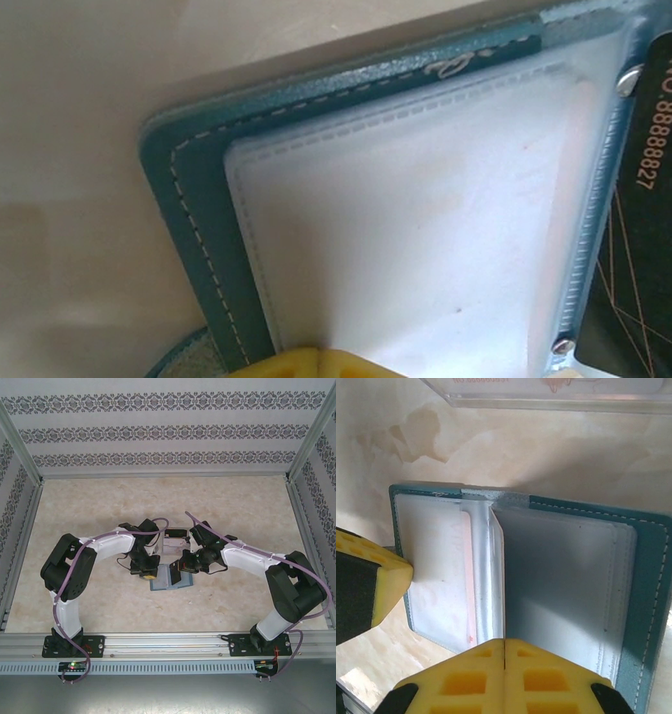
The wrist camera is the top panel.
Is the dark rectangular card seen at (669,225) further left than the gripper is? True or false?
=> False.
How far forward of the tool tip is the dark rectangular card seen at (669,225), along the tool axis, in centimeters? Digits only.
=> 0.7
